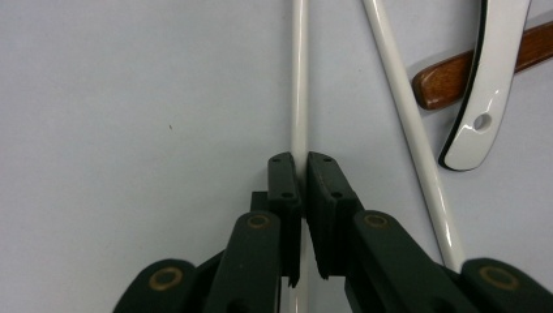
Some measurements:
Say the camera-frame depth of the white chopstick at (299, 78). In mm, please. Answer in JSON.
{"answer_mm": 110}
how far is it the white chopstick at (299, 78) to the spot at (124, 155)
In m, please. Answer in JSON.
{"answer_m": 0.075}
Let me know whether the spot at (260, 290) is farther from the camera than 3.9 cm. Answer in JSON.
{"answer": true}
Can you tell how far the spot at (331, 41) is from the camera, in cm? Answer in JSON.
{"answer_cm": 10.8}
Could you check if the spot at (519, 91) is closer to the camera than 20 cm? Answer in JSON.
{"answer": true}
